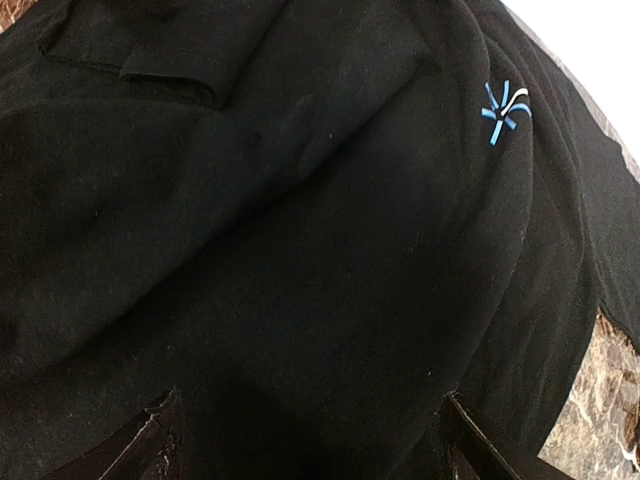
<question>How far would my fingertips travel in a straight line to get to the clothing at pixel (292, 210)? Write numbers in words.</question>
<answer>Eight centimetres</answer>
